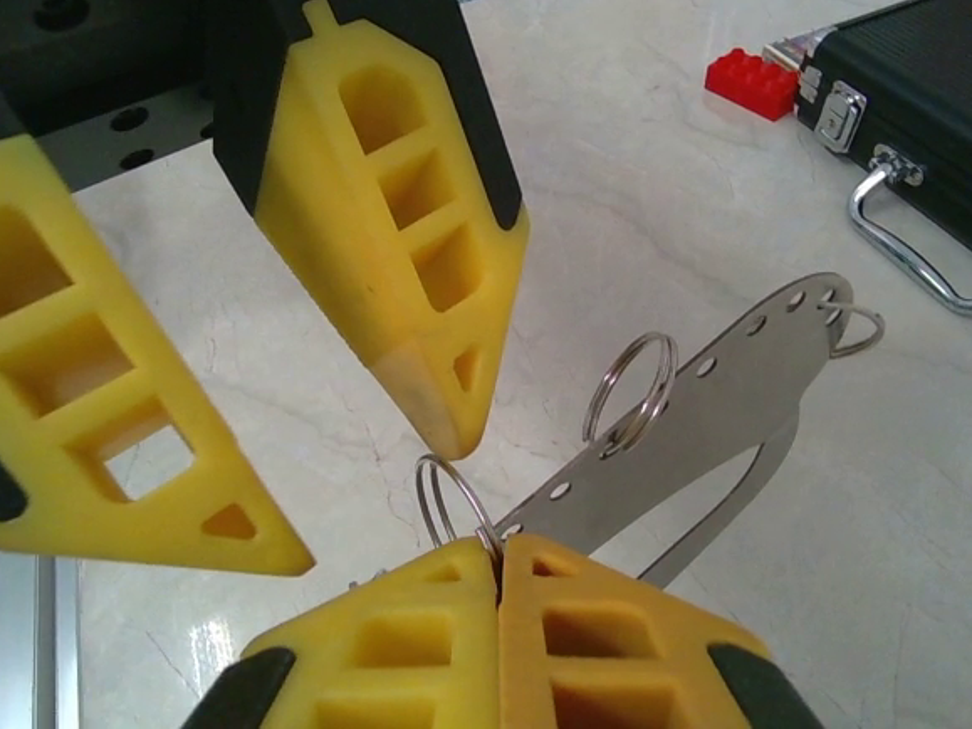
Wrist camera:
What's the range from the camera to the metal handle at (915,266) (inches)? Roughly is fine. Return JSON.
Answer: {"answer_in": 14}
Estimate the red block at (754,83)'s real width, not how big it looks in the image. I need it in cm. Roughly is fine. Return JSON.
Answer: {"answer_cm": 4}
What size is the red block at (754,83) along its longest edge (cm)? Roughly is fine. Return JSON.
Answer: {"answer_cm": 7}
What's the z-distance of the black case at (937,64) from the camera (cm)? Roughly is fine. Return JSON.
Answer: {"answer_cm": 38}
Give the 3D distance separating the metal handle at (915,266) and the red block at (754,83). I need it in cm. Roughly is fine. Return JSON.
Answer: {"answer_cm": 18}
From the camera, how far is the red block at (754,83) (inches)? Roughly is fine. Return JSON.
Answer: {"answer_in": 18}
